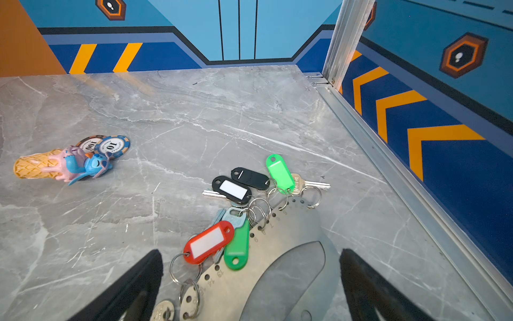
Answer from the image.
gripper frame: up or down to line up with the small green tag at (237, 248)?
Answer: down
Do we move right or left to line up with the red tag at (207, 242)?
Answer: left
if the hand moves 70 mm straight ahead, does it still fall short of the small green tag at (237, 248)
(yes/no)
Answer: no
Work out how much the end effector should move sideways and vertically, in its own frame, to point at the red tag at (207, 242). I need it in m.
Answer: left 0.039 m / down 0.057 m
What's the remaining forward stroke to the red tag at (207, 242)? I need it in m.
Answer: roughly 0.055 m
